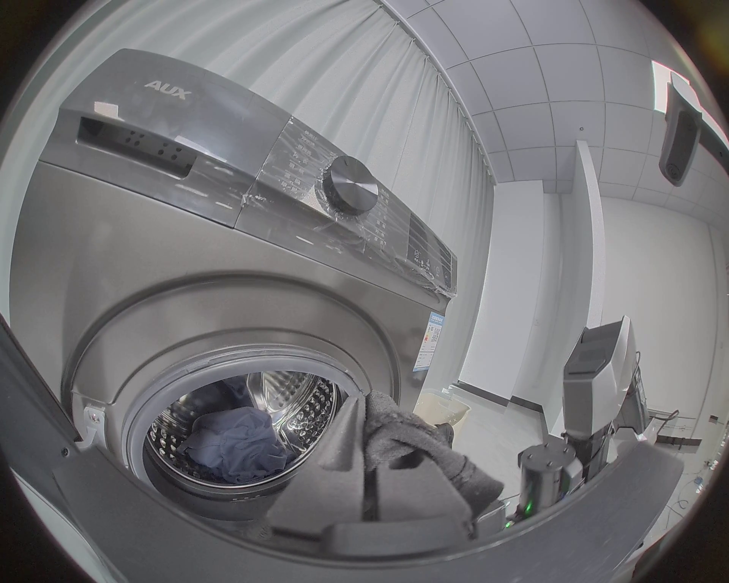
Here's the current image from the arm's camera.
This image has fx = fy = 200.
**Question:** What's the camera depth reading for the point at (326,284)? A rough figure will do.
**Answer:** About 0.2 meters from the camera.

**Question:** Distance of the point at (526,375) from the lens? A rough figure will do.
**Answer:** Roughly 1.8 meters from the viewpoint.

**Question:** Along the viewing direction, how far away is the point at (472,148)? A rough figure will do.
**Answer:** Roughly 1.7 meters from the viewpoint.

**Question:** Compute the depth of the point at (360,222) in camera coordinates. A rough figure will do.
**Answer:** Roughly 0.2 meters.

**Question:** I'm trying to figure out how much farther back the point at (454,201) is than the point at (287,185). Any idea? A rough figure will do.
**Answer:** I'd say 1.3 meters.

